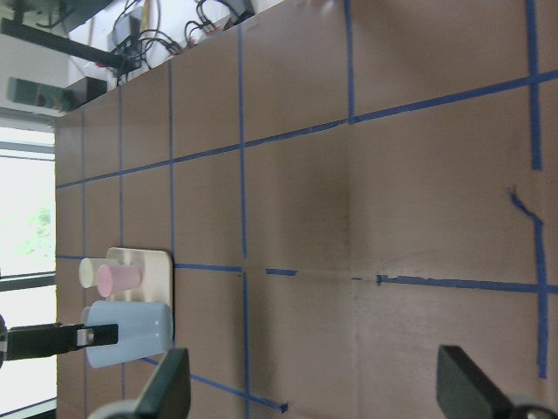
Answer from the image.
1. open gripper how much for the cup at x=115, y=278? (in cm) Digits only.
6.3
